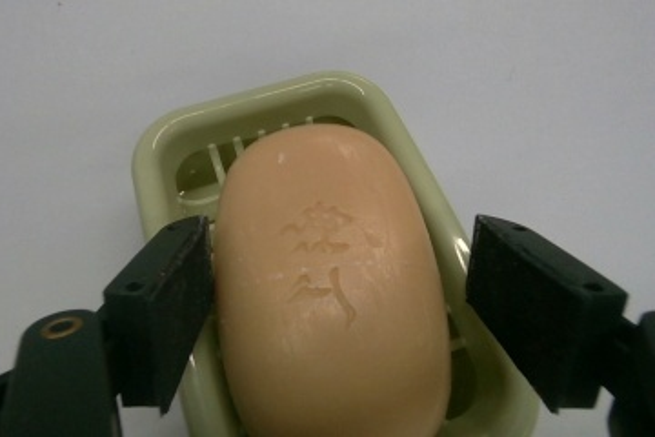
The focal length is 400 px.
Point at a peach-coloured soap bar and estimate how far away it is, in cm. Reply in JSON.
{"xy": [333, 332], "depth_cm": 7.4}
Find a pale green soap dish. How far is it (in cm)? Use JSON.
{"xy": [197, 139], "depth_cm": 12.8}
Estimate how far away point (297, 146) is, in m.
0.094
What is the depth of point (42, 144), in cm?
15.7
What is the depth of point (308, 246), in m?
0.095
